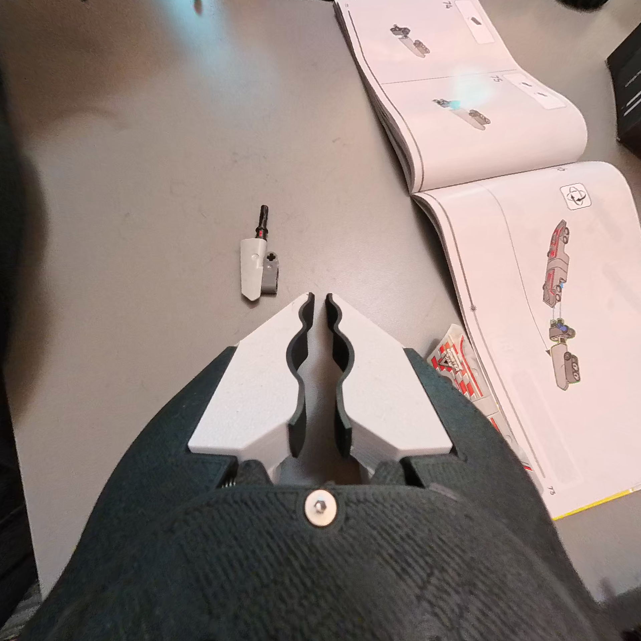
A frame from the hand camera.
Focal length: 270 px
How far is the surface at [289, 64] from me, looking through this camera?
20.3cm
Quick one: depth of the surface at [449, 298]?
16.0cm
Which is at a greater distance from the camera, the surface at [441, 499] or the surface at [135, 117]?
the surface at [135, 117]
Let me know the depth of the surface at [404, 299].
15.8cm
Taking 2cm as the threshold, is the surface at [79, 599] beyond it from the camera? (yes/no)
yes
